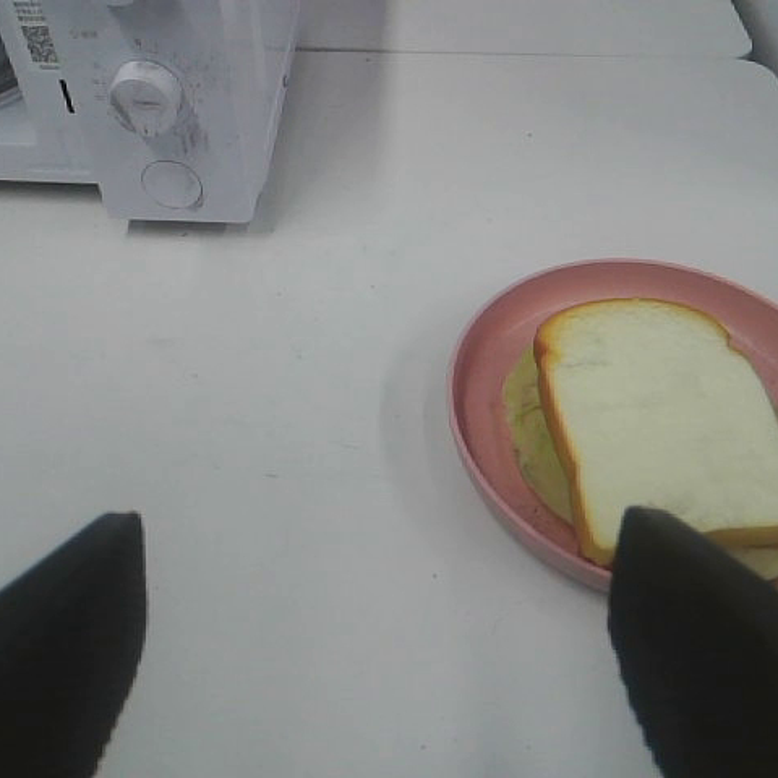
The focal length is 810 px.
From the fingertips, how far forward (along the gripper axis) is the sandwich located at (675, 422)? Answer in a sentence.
Only counting the approach direction, the sandwich located at (675, 422) is forward of the fingertip plane by 234 millimeters.
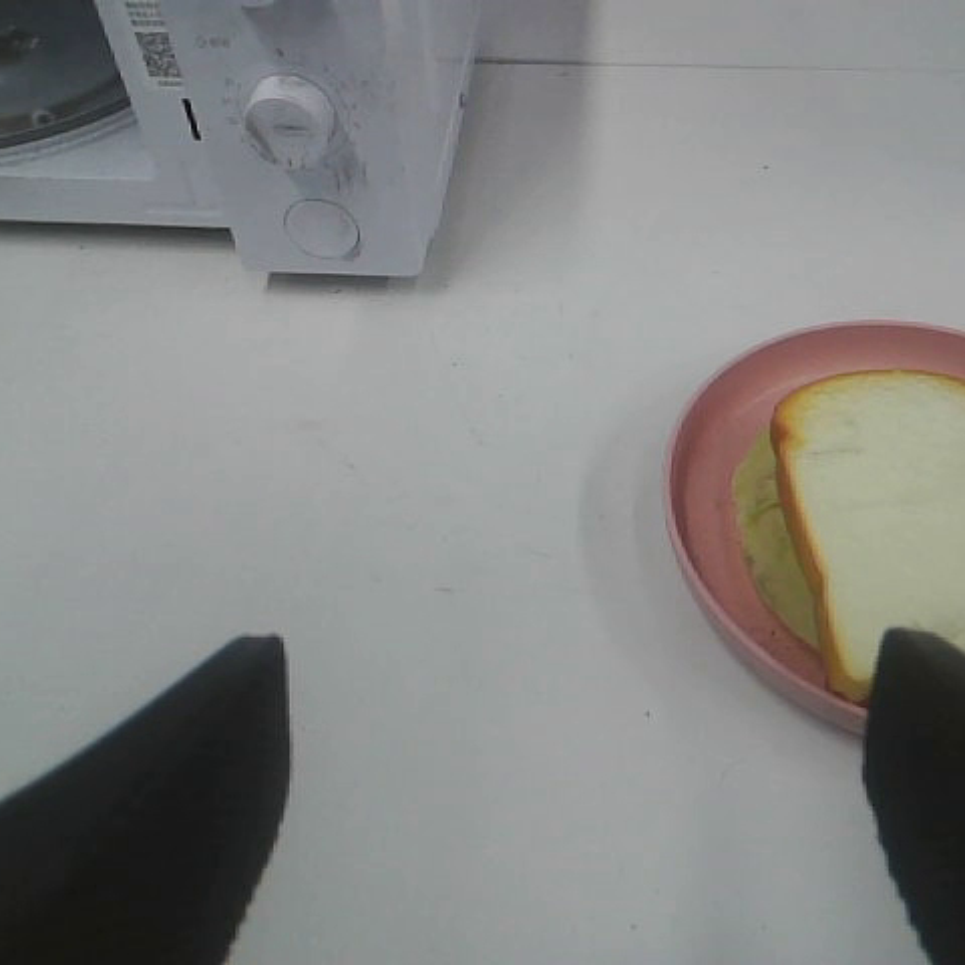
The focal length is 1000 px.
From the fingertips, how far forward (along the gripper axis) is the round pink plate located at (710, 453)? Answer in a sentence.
Only counting the approach direction, the round pink plate located at (710, 453) is forward of the fingertip plane by 312 millimeters.
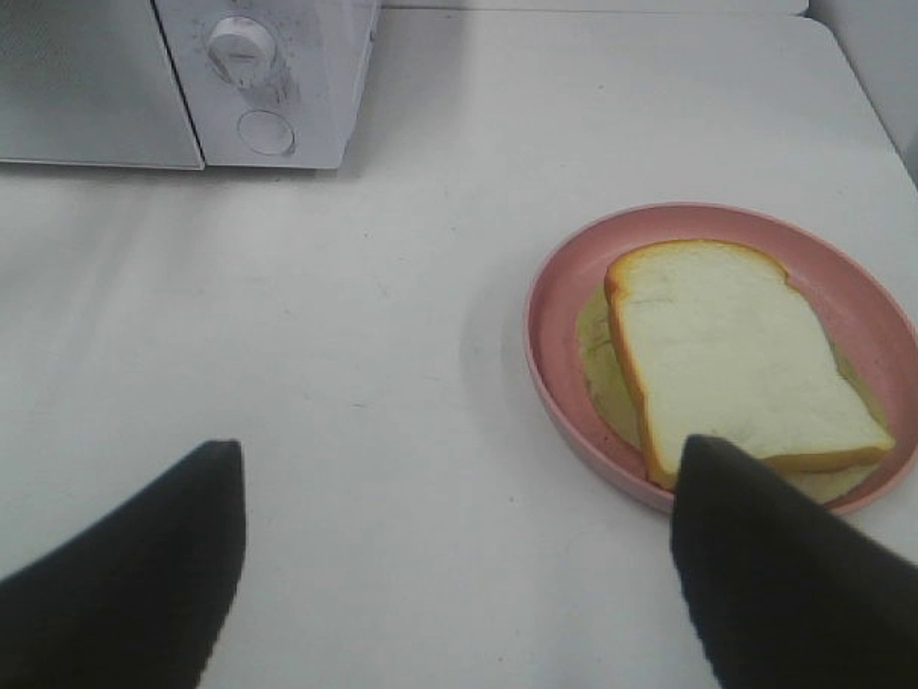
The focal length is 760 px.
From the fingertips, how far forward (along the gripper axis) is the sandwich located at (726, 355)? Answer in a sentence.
Only counting the approach direction, the sandwich located at (726, 355) is forward of the fingertip plane by 234 millimeters.
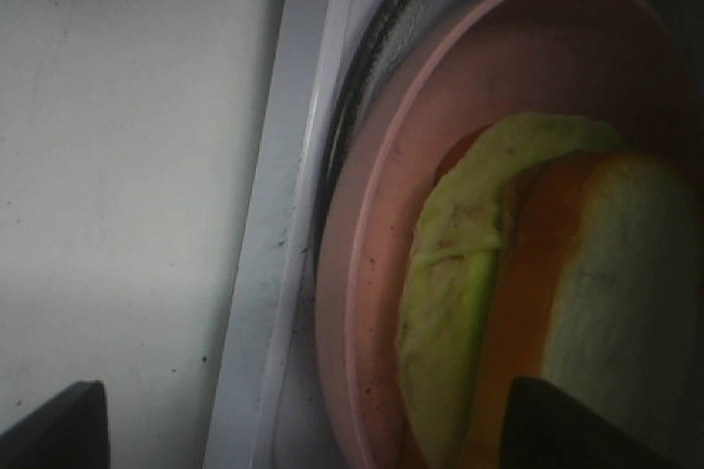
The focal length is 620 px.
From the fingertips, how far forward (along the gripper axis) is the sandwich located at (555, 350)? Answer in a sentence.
Only counting the approach direction, the sandwich located at (555, 350) is forward of the fingertip plane by 58 millimeters.
